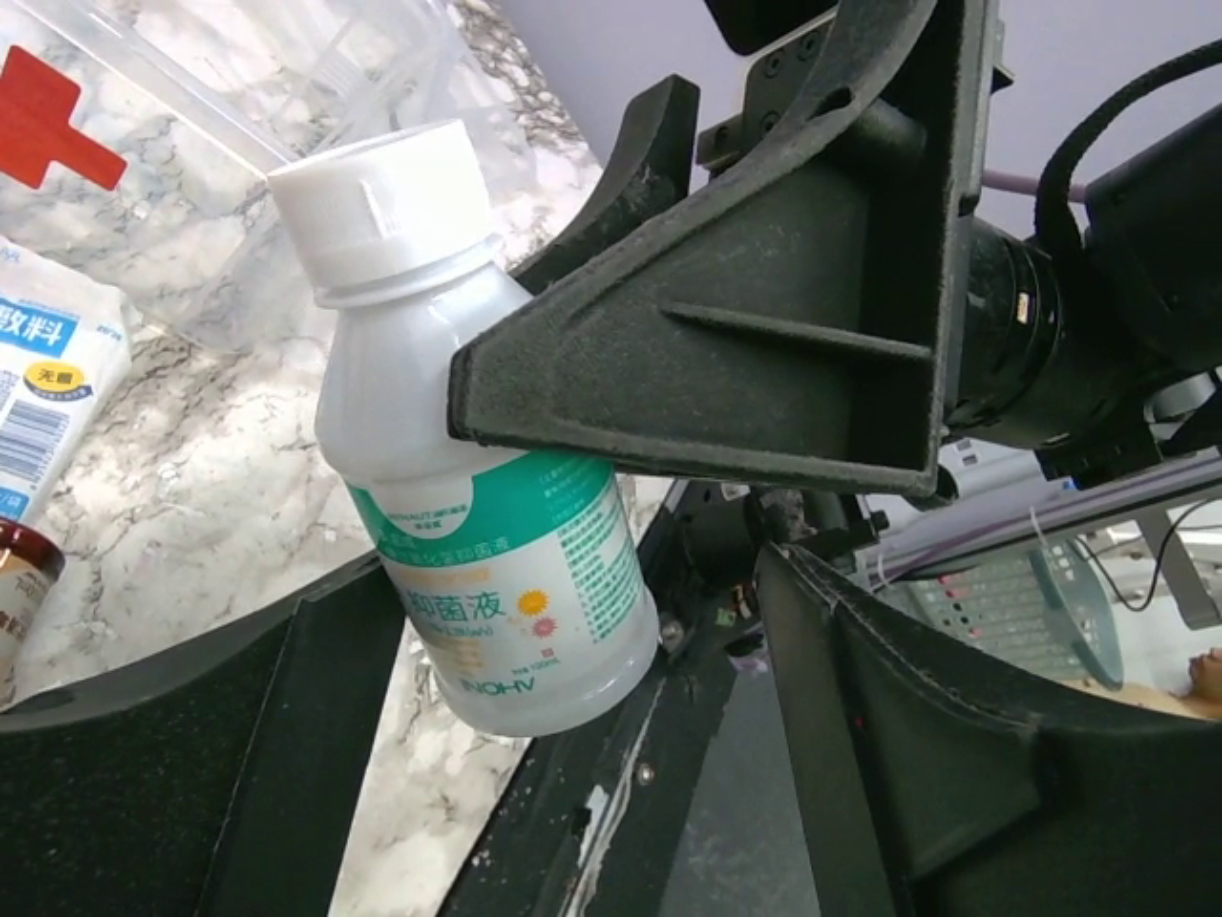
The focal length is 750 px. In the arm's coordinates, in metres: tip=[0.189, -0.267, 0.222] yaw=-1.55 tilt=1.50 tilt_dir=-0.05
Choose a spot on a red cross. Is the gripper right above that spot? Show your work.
Red cross: pixel (41, 96)
Going straight down, the gripper lands at: (581, 561)
Error right in the picture ≈ -0.120 m
Error up in the picture ≈ 0.161 m
Picture right, in the arm's axes = (cos(yaw), sin(yaw)) = (cos(-1.55), sin(-1.55)) = (0.021, -1.000)
Picture up, in the arm's axes = (-sin(yaw), cos(yaw)) = (1.000, 0.021)
Move = error right × picture right + error up × picture up = -0.120 × (0.021, -1.000) + 0.161 × (1.000, 0.021) = (0.158, 0.123) m
Target = tip + move = (0.189, -0.267) + (0.158, 0.123) = (0.347, -0.144) m
Distance to move = √(0.158² + 0.123²) = 0.200 m
Lined up (within 0.02 m)? 0.200 ≥ 0.02, so no
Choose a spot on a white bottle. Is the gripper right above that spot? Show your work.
White bottle: pixel (506, 553)
Going straight down, the gripper lands at: (581, 561)
Error right in the picture ≈ -0.032 m
Error up in the picture ≈ -0.015 m
Picture right, in the arm's axes = (cos(yaw), sin(yaw)) = (cos(-1.55), sin(-1.55)) = (0.021, -1.000)
Picture up, in the arm's axes = (-sin(yaw), cos(yaw)) = (1.000, 0.021)
Move = error right × picture right + error up × picture up = -0.032 × (0.021, -1.000) + (-0.015) × (1.000, 0.021) = (-0.016, 0.032) m
Target = tip + move = (0.189, -0.267) + (-0.016, 0.032) = (0.173, -0.235) m
Distance to move = √((-0.016)² + 0.032²) = 0.036 m
Lined up (within 0.02 m)? 0.036 ≥ 0.02, so no
